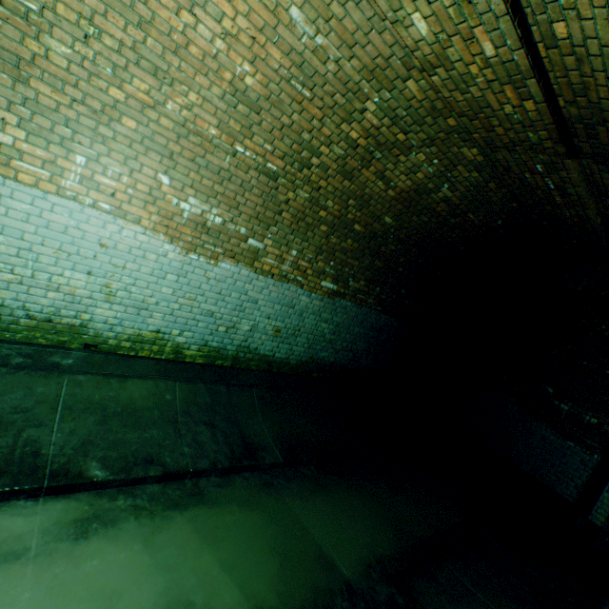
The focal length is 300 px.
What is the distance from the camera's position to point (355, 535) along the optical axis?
11.6 feet

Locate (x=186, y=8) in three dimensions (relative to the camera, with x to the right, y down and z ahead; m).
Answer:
(-1.02, -2.55, 2.62)

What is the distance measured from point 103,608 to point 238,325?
3.22 meters

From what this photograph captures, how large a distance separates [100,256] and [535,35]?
447cm

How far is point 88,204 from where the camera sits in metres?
3.28

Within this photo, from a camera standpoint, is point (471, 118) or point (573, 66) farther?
point (471, 118)

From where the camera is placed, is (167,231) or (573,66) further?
(167,231)

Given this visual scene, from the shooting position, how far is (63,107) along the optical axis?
2875 millimetres

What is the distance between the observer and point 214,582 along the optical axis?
2486mm

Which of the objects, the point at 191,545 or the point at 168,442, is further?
the point at 168,442

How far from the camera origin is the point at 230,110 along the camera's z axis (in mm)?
3357

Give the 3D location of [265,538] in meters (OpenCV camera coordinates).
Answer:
(-0.39, 2.34, 3.05)

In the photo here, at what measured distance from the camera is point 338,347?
618cm

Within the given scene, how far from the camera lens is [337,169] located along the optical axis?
166 inches

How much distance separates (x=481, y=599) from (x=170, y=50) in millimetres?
6249

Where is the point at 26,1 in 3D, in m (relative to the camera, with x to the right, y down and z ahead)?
(-2.21, -2.41, 2.42)

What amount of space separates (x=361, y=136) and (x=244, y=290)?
2.62 meters

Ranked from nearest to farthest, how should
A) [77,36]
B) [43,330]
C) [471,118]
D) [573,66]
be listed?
[573,66] < [77,36] < [471,118] < [43,330]

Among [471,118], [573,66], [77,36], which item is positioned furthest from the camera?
[471,118]

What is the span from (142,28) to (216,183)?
1494mm

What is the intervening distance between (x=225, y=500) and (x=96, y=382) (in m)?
2.06

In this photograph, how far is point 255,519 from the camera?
10.6 ft

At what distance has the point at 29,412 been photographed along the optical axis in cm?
307
